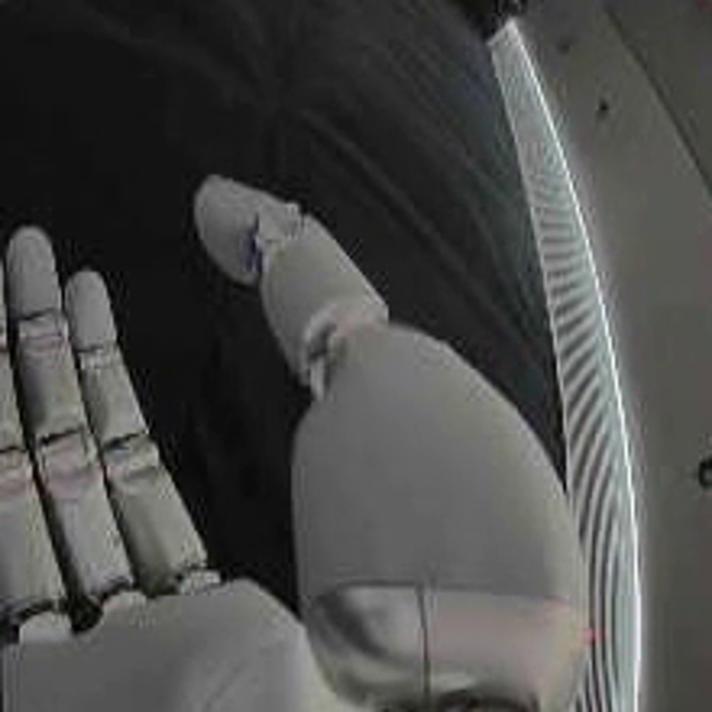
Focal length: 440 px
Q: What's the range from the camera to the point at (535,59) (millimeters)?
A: about 2869 mm
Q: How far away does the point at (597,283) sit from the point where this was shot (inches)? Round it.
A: about 78 in
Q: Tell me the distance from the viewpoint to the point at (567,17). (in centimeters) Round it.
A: about 265 cm
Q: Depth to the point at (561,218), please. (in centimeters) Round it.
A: about 226 cm
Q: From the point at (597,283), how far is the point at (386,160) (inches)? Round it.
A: about 48 in
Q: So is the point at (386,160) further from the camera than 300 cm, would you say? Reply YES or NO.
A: NO
